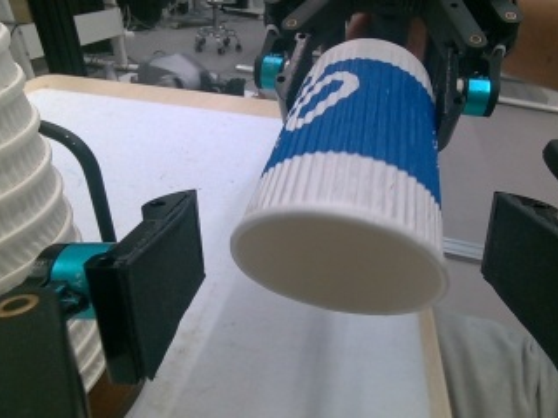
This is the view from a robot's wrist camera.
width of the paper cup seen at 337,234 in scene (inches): 2.1
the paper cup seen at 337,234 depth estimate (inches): 3.9
